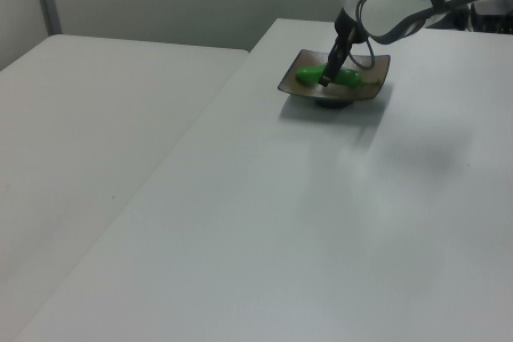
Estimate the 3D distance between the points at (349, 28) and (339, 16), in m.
0.034
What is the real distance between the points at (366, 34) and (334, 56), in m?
0.074
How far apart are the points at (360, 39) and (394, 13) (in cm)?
21.7
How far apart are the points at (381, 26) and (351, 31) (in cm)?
18.3
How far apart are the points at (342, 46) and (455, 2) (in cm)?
32.9
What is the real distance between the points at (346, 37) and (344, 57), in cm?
4.0
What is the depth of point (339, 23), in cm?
137.1
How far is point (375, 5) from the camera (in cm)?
117.5
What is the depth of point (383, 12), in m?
1.168
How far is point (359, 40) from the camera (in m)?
1.377
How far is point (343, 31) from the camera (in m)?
1.371
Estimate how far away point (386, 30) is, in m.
1.182
